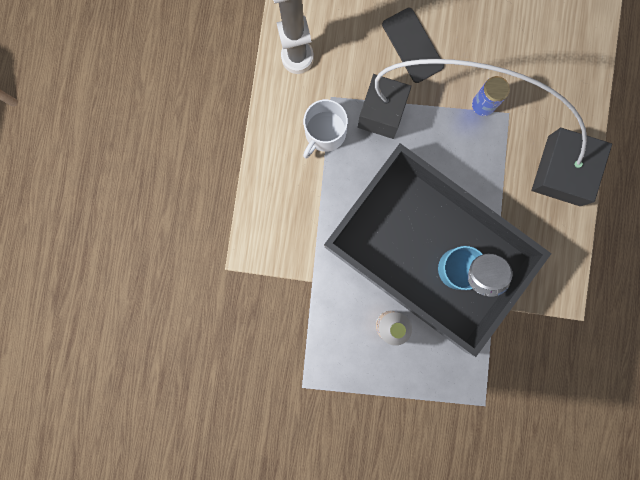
How far does the can at (490, 96) sit from the bottle at (393, 327), in cm? Round it. Answer in JSON. -> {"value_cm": 51}
Camera distance of the can at (490, 96), in cm? Round it. Answer in JSON. -> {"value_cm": 148}
How far does the camera sit from the spot at pixel (116, 418), in cm? Round it. Answer in JSON. -> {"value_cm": 234}
the camera and the bottle at (393, 327) more than 90 cm apart? Answer in JSON. -> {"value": true}
